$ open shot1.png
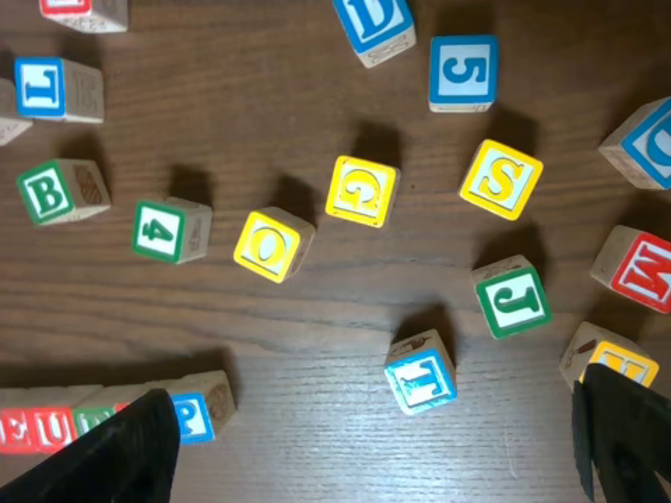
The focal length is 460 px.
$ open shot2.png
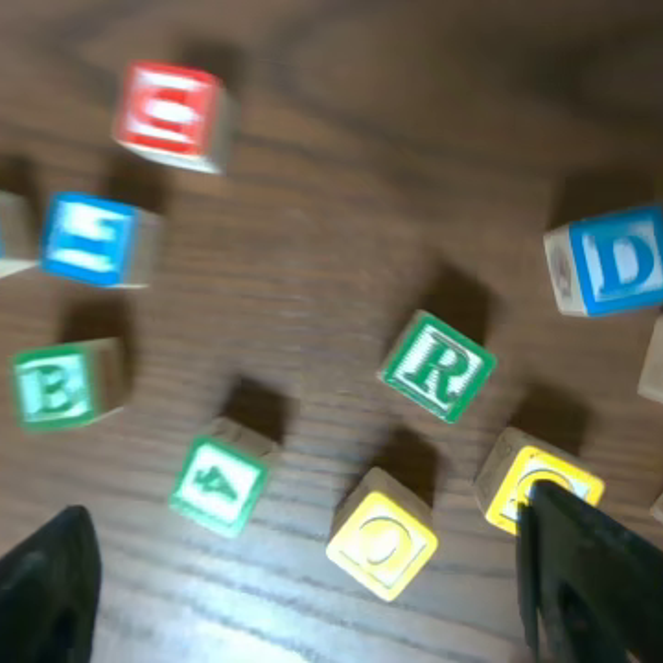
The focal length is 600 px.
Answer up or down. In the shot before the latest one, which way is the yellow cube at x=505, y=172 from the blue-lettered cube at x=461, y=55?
Down.
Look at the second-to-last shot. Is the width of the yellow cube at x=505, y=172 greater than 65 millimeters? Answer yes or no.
No.
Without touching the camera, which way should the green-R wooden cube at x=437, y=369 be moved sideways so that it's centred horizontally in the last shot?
Left.
